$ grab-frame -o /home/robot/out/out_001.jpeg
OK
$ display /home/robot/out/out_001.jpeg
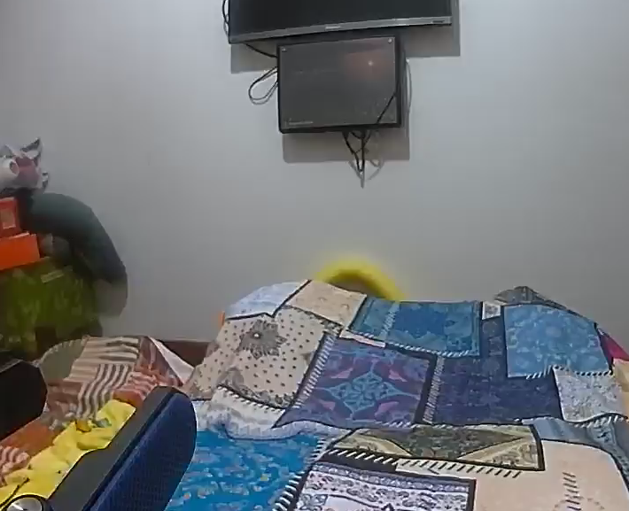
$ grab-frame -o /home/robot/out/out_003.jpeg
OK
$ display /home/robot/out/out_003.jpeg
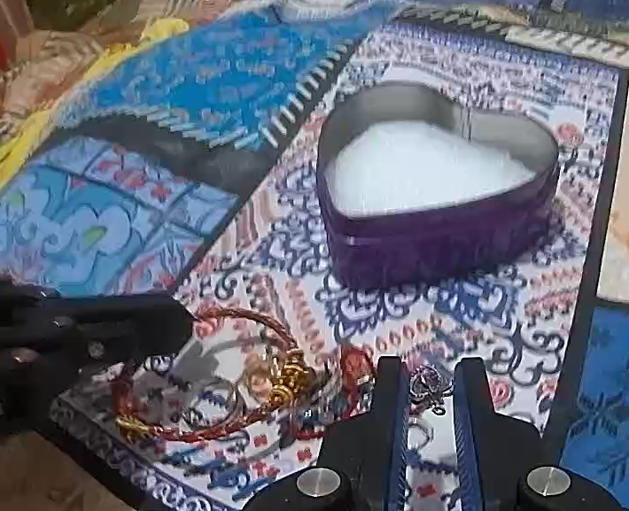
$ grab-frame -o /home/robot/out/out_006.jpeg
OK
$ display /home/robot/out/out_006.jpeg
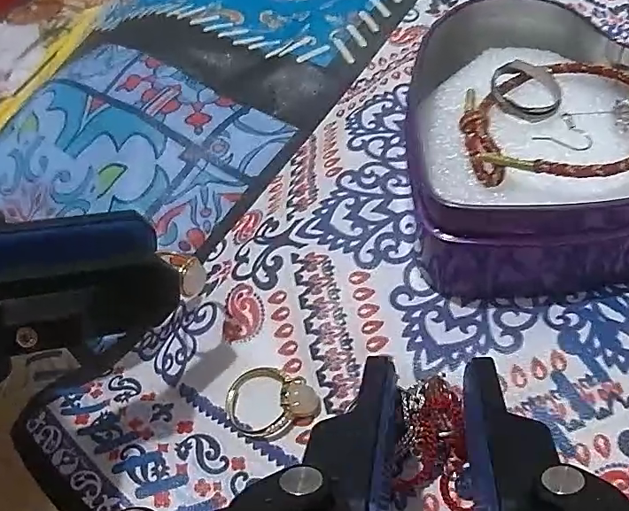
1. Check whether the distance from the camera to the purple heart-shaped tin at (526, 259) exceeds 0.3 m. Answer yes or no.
no
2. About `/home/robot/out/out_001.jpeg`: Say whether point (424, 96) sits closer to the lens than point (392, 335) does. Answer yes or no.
no
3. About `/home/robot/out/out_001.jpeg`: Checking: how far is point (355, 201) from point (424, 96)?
0.40 m
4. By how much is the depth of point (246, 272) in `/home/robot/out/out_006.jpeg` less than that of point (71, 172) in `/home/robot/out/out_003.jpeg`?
0.13 m
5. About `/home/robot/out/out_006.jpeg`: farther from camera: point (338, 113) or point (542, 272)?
point (338, 113)
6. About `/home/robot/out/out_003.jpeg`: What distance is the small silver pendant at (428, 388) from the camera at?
0.17 m
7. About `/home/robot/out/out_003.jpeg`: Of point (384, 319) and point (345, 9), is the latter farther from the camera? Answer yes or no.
yes
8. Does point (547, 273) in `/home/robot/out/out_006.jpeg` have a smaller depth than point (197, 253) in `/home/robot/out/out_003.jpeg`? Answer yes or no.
yes
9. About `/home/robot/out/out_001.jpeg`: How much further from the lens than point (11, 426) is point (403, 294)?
1.63 m
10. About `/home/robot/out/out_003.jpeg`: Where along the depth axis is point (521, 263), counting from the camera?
0.20 m
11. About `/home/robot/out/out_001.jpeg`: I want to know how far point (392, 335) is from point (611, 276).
0.96 m
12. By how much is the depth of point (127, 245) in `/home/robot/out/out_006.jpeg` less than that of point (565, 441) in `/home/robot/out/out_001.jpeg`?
0.47 m
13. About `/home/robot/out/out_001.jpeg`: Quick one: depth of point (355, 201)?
1.75 m
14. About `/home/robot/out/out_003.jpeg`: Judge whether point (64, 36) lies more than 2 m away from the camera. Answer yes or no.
no
